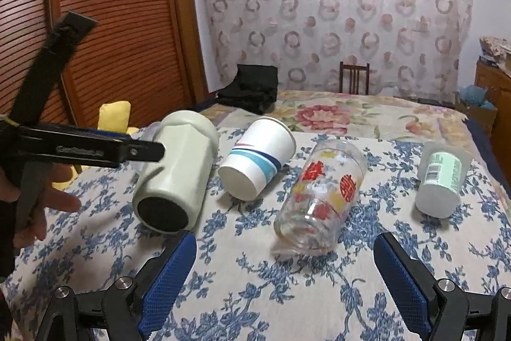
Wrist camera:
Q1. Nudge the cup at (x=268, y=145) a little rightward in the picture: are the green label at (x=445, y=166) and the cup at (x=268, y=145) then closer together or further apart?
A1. closer together

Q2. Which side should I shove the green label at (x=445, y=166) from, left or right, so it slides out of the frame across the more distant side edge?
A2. right

